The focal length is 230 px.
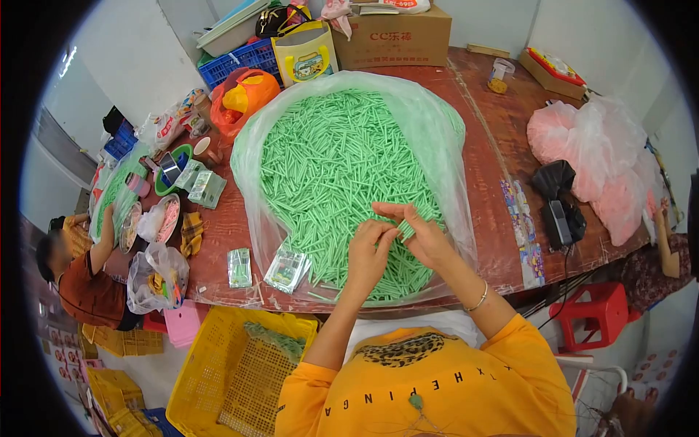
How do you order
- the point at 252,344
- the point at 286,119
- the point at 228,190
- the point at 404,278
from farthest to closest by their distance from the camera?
the point at 252,344 → the point at 228,190 → the point at 286,119 → the point at 404,278

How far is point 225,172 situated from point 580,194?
1268 millimetres

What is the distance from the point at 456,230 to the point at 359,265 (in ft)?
0.693

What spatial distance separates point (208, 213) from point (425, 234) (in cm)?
67.4

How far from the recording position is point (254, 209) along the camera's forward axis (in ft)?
1.498

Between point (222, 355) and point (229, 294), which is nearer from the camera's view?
point (229, 294)

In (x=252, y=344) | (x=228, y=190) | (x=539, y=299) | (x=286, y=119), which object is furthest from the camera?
(x=539, y=299)

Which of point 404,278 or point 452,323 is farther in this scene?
point 452,323

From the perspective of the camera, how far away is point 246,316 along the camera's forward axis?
0.799 meters

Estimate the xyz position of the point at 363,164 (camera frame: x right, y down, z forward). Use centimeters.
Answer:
(-0.5, -14.0, 48.7)

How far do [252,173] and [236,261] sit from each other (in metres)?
0.239

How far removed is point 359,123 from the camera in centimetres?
53.6

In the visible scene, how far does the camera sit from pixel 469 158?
0.608 meters

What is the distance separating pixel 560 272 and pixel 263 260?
83.4cm

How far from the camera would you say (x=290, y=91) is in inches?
18.39

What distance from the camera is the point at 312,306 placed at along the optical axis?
0.481 meters

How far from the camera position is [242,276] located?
0.505 metres

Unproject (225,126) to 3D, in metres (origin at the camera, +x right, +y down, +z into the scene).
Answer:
(-0.499, -0.359, 0.628)

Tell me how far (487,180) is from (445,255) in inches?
14.41

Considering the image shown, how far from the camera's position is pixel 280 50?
1.674 feet

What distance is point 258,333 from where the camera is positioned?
0.802 meters

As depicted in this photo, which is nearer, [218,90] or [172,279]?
[172,279]

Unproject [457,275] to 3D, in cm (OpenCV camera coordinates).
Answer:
(15.5, 8.2, 35.2)
